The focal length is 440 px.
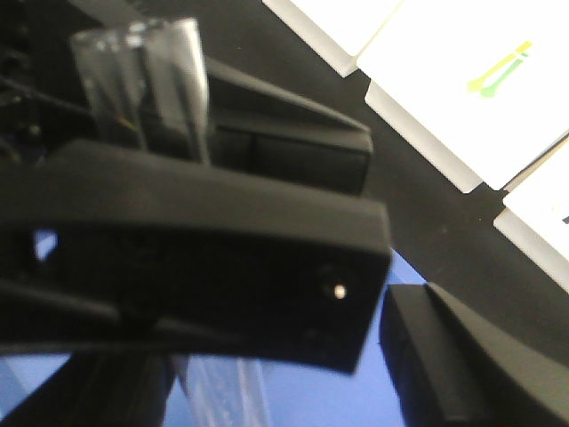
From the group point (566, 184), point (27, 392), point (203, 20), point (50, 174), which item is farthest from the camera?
point (203, 20)

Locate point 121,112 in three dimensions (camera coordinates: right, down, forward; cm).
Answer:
(-3.2, -1.7, 8.7)

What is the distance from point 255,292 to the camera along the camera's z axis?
0.060 m

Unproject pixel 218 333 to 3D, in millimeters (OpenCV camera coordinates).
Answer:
(-9, 19, 63)

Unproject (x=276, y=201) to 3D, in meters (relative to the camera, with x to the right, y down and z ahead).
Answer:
(-0.001, 0.000, 0.063)

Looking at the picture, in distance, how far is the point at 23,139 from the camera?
0.109 m

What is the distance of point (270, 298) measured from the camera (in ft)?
0.199

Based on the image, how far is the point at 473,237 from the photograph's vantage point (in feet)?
1.277

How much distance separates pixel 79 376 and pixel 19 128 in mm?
63

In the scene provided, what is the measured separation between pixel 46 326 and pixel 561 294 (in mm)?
423

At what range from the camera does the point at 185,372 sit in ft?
0.360

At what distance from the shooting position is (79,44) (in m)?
0.084

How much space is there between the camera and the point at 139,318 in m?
0.062

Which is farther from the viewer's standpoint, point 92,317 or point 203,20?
point 203,20

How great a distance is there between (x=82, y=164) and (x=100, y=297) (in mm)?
19

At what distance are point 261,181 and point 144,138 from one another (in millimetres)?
36

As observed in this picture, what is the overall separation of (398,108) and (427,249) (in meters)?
0.122

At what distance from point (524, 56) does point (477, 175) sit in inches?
4.31

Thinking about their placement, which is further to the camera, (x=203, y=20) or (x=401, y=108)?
(x=203, y=20)

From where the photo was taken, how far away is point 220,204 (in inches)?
2.38

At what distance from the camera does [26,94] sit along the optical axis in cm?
10.3

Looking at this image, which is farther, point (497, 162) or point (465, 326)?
point (497, 162)

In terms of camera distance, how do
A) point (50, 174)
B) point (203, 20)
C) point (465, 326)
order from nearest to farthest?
point (50, 174)
point (465, 326)
point (203, 20)
